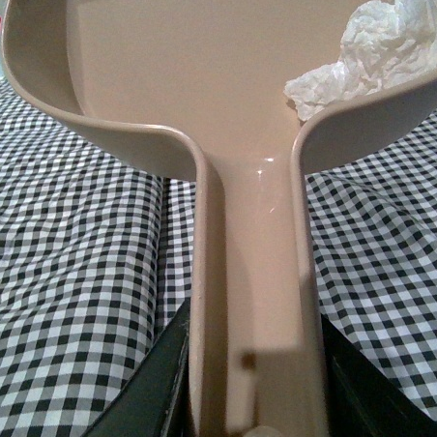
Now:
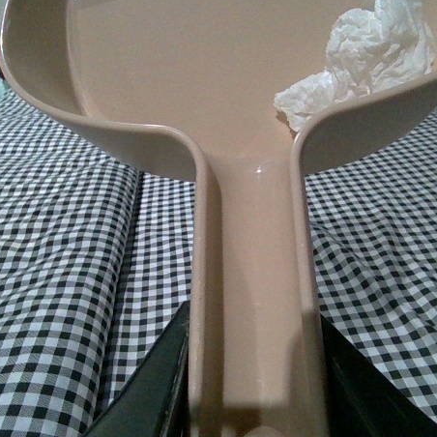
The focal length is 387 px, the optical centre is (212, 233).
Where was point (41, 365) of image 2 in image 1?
[92, 354]
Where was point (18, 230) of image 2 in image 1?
[48, 209]
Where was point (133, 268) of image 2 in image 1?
[171, 242]
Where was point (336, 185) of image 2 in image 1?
hidden
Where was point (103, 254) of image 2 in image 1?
[141, 230]
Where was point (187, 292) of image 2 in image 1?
hidden
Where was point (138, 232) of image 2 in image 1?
[172, 204]
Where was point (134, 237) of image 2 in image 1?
[168, 209]
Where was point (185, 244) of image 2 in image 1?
hidden
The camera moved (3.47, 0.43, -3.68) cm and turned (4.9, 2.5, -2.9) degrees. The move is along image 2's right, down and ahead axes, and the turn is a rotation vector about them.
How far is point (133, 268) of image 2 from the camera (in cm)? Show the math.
Same point in image 1: (171, 242)
Lens distortion: small
Corrected for the turn = (171, 242) rotated by (-4.9, -2.5, 2.9) degrees = (152, 273)
Disparity in x = 152 - 133 = 19 px
Pixels from centre = 152 - 212 = -60 px
Depth = (focal length * move right - pixels from centre * move ahead) / disparity = (387 * 3.47 - (-60) * (-3.68)) / 19 = (1342.89 - 220.8) / 19 = 1122.09 / 19 = 59.1 cm
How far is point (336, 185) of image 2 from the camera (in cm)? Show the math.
Same point in image 1: hidden, so can't triangulate
Estimated depth ~ 71.5 cm
